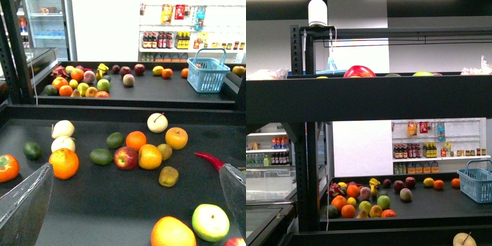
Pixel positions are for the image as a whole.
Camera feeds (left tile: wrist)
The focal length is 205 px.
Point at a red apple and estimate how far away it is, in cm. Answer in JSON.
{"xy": [126, 157], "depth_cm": 67.7}
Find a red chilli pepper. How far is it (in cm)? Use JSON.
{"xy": [209, 159], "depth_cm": 74.5}
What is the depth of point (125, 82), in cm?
144.9
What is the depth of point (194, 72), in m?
1.387
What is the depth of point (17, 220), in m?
0.070
